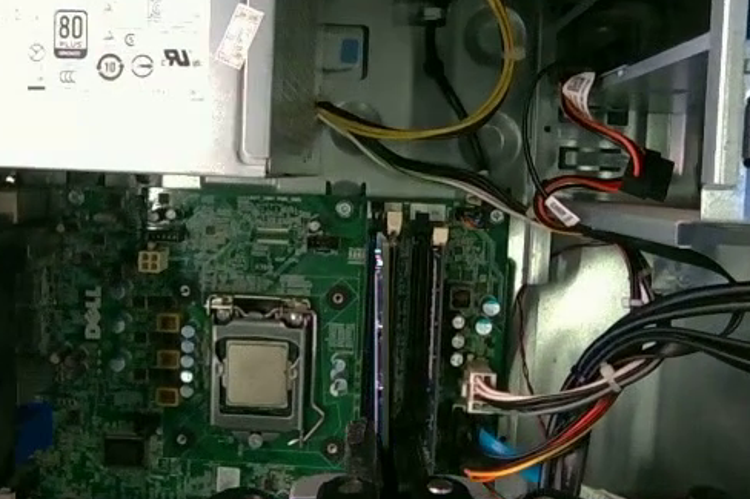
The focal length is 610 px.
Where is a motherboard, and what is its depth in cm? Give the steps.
Position in the image: (209, 323)
Opposite edges: (42, 353), (504, 353)
Size in the image = 504 - 42 = 462 px
Physical size ≈ 22.8 cm
Depth = focal length · physical size / size in the image = 610 · 22.8 / 462 = 30.1 cm
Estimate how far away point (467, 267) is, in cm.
29.1
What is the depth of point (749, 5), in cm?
14.2
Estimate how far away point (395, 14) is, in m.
0.30
